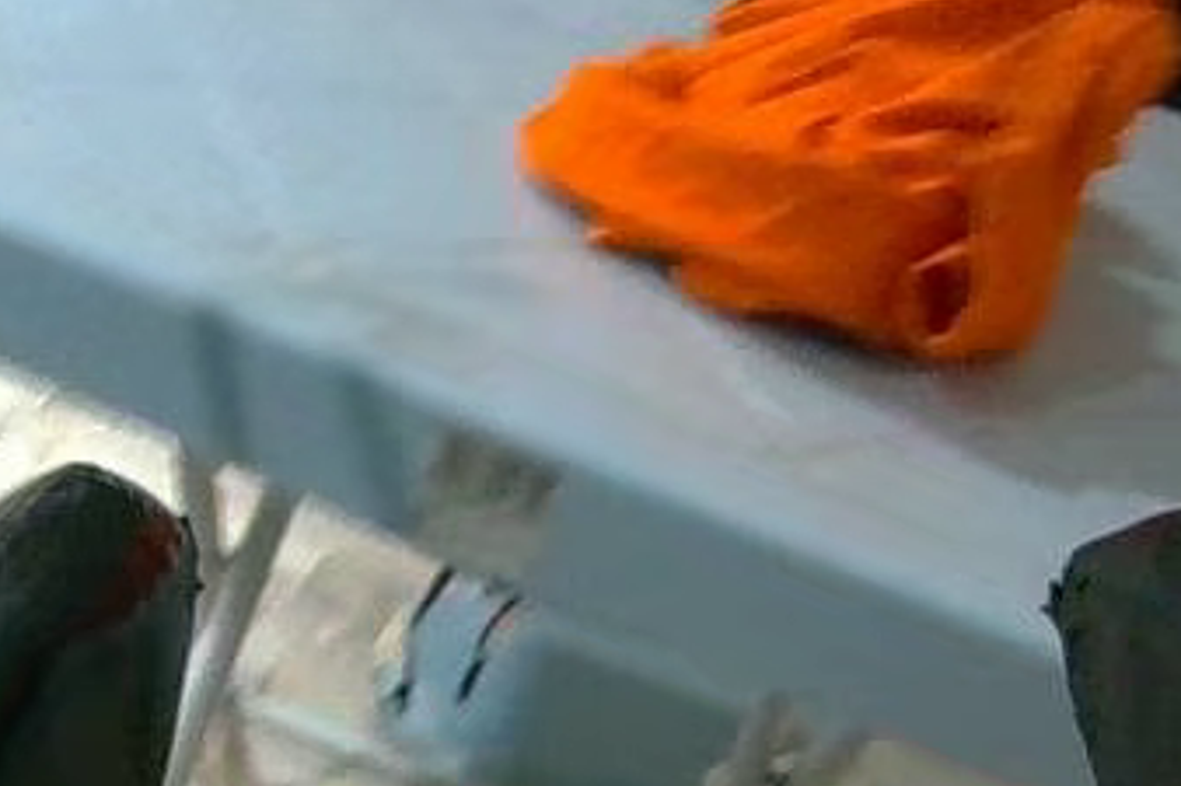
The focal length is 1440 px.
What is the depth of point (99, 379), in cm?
32.0
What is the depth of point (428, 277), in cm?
36.4
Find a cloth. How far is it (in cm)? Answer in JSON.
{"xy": [868, 158], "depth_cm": 38.3}
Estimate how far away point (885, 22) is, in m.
0.45
